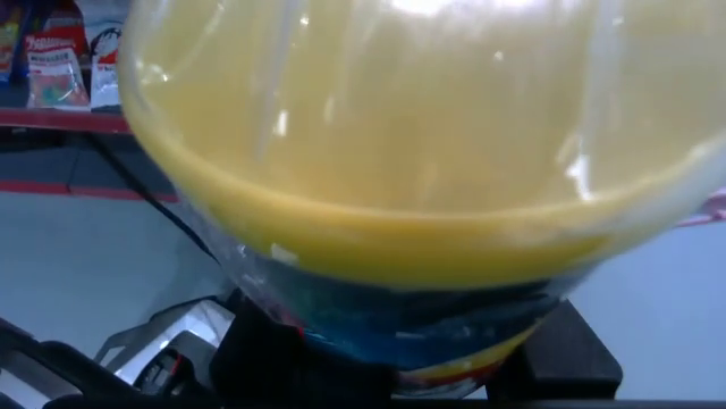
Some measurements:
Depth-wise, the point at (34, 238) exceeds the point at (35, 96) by thirty-five centimetres.
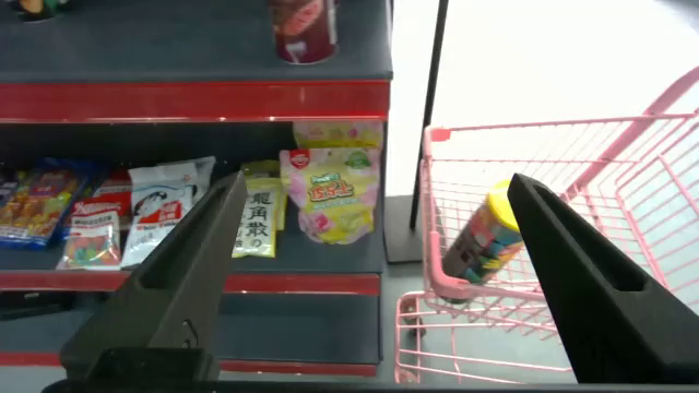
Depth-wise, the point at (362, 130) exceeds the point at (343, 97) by thirty-one centimetres.
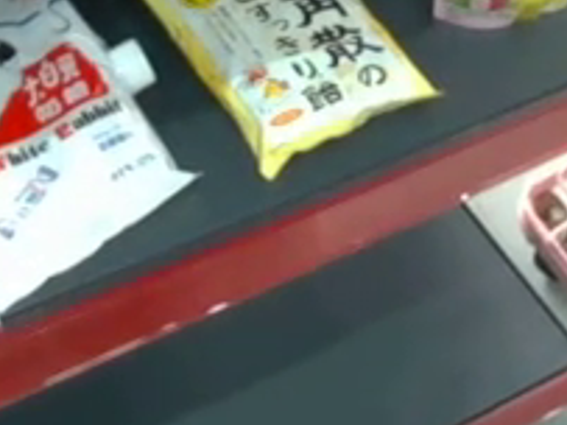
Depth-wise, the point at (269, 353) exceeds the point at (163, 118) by thirty-four centimetres.
